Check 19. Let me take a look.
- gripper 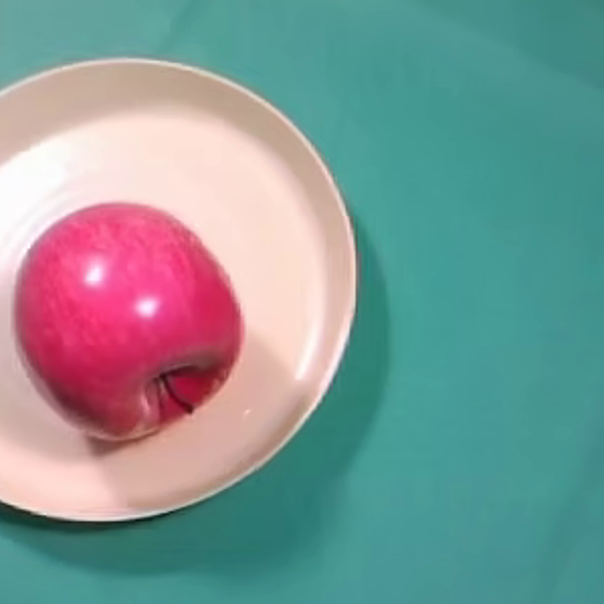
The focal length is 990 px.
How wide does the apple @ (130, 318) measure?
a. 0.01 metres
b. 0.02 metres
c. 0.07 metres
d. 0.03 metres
c. 0.07 metres
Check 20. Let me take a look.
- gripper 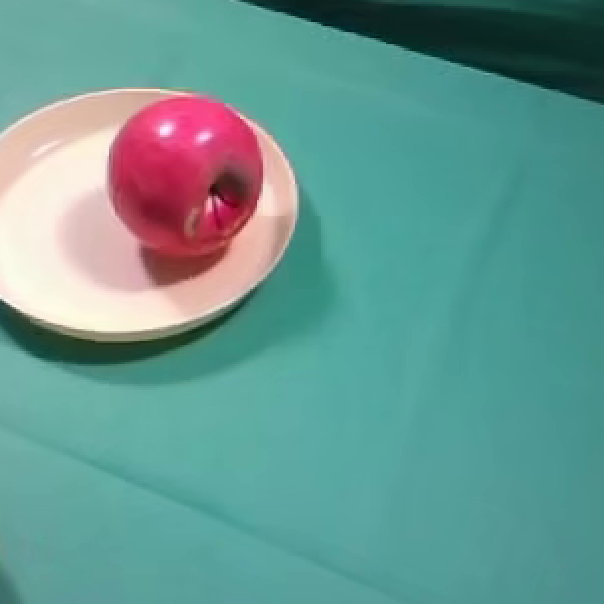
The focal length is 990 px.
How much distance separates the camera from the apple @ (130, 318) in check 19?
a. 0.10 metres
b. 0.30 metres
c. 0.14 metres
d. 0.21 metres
b. 0.30 metres
